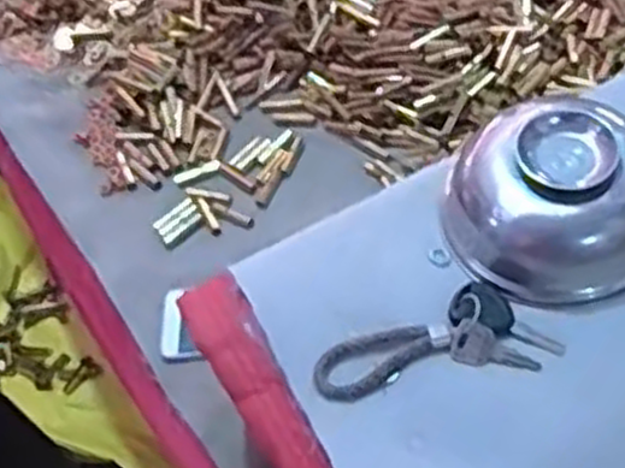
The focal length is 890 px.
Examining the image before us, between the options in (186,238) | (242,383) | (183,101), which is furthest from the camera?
(183,101)

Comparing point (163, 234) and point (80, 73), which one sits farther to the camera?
point (80, 73)

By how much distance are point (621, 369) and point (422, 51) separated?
1.542 feet

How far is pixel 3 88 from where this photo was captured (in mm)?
1013

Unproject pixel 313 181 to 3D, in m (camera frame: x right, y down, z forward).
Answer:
(0.005, -0.047, 0.868)

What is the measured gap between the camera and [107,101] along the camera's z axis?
3.154ft

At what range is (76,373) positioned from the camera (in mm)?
1165

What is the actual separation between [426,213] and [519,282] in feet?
0.248

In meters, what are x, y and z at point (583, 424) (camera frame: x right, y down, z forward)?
(0.147, 0.103, 0.461)

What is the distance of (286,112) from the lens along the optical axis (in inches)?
36.54

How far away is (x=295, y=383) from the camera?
0.498 meters

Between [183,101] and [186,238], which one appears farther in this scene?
[183,101]

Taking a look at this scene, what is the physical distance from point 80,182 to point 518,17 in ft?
1.467

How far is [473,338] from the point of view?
492 mm

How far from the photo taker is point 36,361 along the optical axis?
3.903 feet

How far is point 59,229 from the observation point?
0.893m

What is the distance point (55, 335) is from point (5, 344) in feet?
0.218

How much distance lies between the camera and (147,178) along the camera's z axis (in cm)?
90.1

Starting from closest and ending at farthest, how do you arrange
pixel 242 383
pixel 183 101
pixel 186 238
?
pixel 242 383 < pixel 186 238 < pixel 183 101

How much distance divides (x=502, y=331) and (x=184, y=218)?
16.99 inches

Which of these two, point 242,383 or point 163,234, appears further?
point 163,234

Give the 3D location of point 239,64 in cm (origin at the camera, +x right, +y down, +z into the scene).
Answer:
(-6.7, -16.6, 95.3)

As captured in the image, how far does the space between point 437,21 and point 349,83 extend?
105 mm
